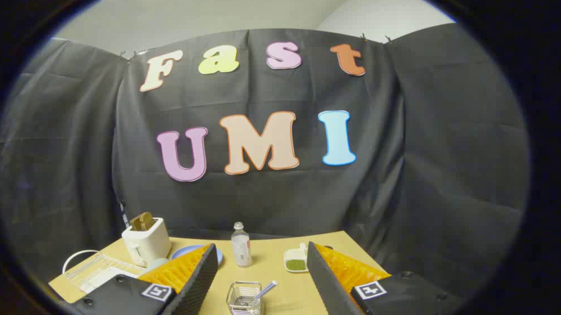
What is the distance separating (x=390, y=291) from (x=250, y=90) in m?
0.983

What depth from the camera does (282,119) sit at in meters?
0.894

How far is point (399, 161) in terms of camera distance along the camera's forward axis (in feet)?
2.780

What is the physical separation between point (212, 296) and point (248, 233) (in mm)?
533

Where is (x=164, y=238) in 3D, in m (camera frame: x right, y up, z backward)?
(-0.461, -0.359, -0.555)

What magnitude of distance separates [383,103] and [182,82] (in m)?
1.111

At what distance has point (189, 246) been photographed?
1.968ft

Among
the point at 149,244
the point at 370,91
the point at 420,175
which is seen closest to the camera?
the point at 149,244

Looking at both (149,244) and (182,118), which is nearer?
(149,244)

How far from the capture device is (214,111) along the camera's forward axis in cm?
86.8

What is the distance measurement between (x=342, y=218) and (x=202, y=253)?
85.7cm

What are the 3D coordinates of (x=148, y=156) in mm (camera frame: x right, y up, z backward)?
(-721, 24, -820)

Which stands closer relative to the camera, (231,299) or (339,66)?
(231,299)

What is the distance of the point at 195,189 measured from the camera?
0.861 metres

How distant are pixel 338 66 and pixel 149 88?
1124mm

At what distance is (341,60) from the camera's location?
35.98 inches

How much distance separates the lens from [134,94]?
80.3 cm

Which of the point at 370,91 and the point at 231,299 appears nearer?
the point at 231,299

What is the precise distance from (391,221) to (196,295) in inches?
41.49

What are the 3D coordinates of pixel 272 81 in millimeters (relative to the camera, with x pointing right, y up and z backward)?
(-38, 462, -898)

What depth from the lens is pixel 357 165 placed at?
86.6 centimetres

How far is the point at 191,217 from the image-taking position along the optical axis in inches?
33.62

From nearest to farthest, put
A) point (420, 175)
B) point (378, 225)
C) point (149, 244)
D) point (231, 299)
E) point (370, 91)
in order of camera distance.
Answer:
point (231, 299), point (149, 244), point (420, 175), point (378, 225), point (370, 91)
